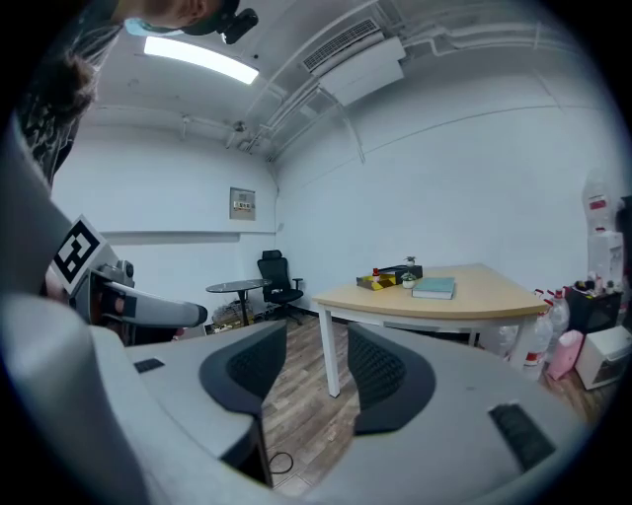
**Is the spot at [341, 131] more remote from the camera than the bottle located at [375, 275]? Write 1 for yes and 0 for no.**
1

